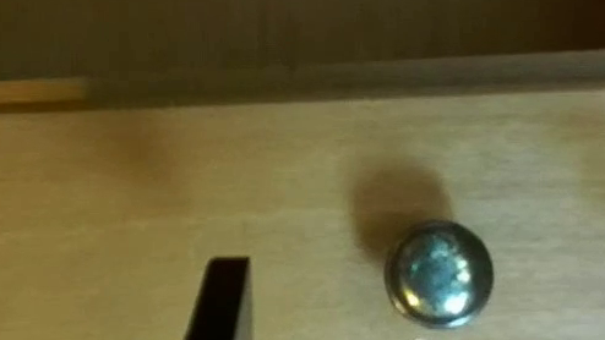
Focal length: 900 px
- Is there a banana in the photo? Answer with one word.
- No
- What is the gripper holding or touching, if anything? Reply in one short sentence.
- The gripper doesn't appear to be holding or touching anything in view.
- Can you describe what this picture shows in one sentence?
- A blurry close-up shows a pale wooden surface, likely a drawer front, with a shiny round metal knob, a dark area along the top and a black gripper finger at the bottom edge.
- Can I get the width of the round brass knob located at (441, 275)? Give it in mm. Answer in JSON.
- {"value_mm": 23}
